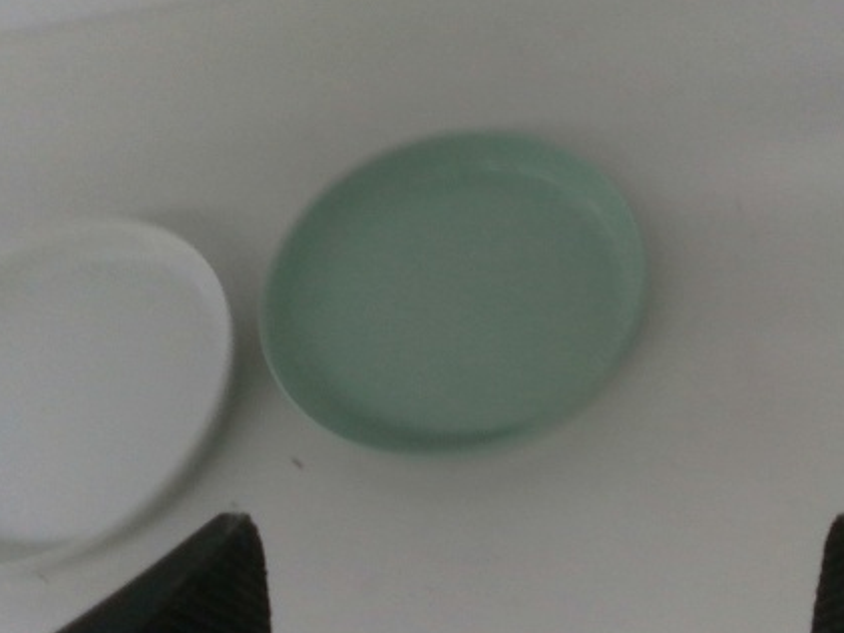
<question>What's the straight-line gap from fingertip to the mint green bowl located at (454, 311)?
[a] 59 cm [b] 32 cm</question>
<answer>b</answer>
